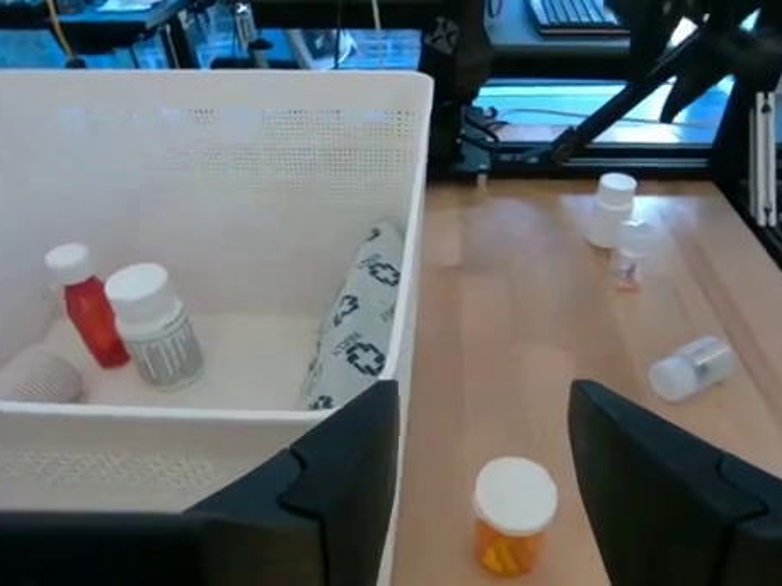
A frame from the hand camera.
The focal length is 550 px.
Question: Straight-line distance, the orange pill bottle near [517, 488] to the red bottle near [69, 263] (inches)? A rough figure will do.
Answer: Approximately 14in.

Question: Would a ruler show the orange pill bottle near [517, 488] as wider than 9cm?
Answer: No.

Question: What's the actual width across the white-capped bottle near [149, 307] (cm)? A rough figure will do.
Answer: Approximately 5cm.

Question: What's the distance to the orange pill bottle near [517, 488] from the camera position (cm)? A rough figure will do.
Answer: Approximately 32cm.

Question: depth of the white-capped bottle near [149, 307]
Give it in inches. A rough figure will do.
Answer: Approximately 15in.

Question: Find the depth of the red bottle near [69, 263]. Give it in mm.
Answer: Approximately 402mm.

